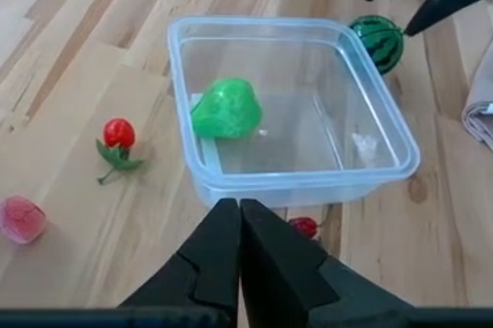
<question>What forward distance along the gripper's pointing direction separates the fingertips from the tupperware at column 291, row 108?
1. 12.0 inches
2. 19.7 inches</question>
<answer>1. 12.0 inches</answer>
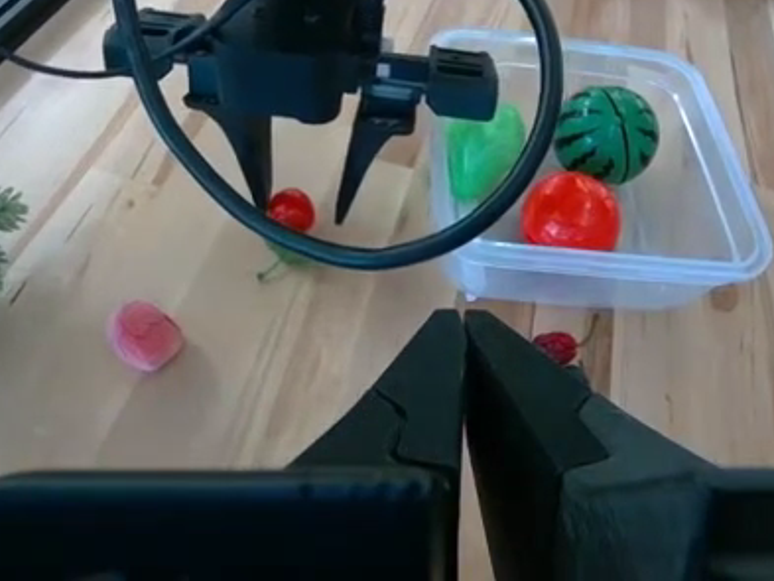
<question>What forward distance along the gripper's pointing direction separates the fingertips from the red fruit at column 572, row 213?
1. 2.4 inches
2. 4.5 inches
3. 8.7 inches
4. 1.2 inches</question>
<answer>3. 8.7 inches</answer>
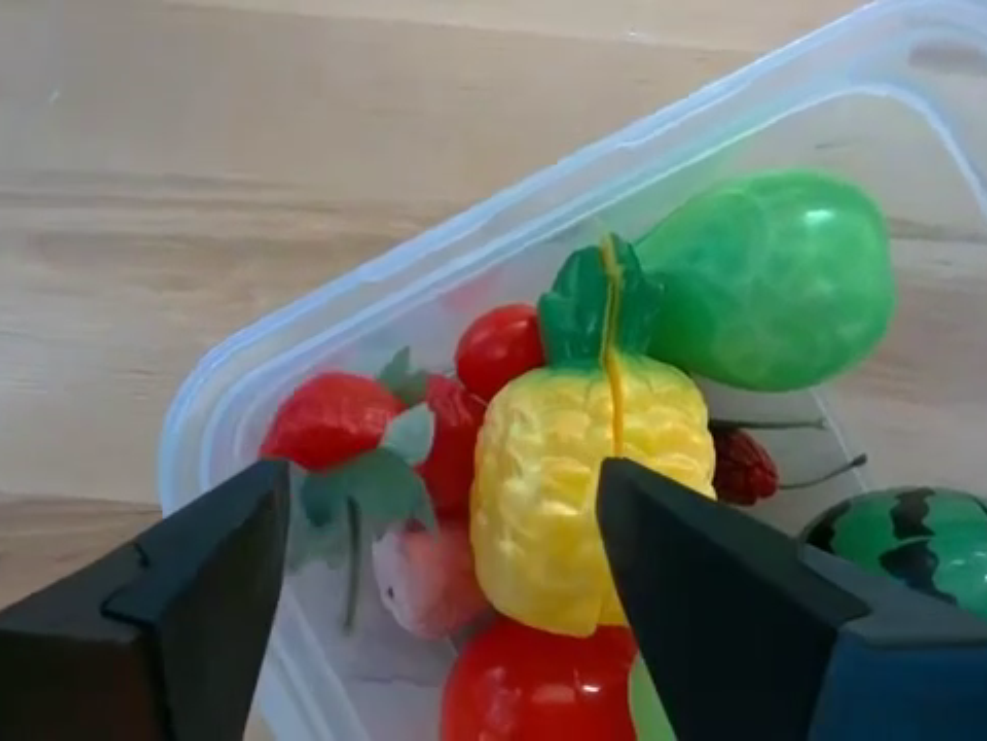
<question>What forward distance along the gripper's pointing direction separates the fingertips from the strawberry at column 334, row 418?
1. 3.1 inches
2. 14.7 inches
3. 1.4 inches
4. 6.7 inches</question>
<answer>3. 1.4 inches</answer>
